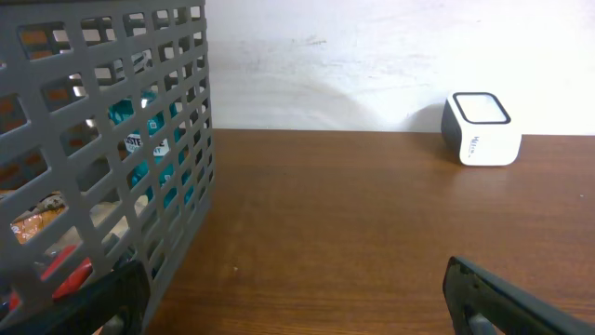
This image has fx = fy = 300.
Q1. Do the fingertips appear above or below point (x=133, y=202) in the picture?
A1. below

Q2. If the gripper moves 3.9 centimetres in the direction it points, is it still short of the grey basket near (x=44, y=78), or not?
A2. yes

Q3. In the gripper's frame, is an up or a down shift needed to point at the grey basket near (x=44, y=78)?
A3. up

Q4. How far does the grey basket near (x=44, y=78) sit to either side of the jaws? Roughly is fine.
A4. 10 centimetres left

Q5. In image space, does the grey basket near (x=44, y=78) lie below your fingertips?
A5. no

